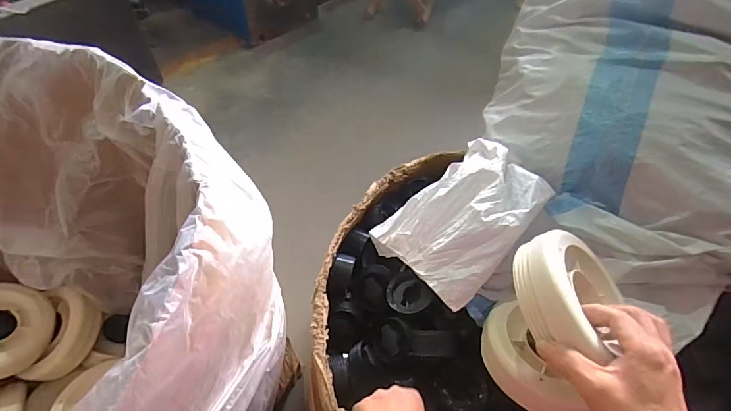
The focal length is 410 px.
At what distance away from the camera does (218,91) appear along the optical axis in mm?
1394

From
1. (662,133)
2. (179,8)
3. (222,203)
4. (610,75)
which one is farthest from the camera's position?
(179,8)

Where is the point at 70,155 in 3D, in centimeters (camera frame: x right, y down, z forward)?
(-38.3, -6.5, 52.9)

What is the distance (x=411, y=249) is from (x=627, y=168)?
12.22 inches

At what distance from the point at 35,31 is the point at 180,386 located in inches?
48.21

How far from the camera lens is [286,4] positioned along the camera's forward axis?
1680mm

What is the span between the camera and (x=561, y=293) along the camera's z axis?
364mm

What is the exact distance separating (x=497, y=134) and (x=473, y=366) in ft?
1.188

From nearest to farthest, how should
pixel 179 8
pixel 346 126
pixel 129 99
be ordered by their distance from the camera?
pixel 129 99 < pixel 346 126 < pixel 179 8

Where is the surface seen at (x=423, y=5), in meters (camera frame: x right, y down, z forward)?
(0.269, -0.924, 1.881)

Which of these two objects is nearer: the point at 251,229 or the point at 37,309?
the point at 251,229

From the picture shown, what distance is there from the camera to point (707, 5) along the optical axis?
1.831ft

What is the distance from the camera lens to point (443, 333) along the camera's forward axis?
53.0cm

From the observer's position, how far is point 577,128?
57.4cm

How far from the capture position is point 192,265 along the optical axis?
1.059ft

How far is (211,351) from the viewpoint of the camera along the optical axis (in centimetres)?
35.7

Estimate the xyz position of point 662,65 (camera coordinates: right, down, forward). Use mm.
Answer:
(417, -197, 572)

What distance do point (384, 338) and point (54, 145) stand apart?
1.701 feet

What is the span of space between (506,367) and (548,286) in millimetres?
145

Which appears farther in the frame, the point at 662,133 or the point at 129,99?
the point at 662,133

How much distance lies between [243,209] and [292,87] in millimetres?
1061

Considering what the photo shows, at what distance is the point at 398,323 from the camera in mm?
581

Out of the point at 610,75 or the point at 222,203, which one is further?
the point at 610,75
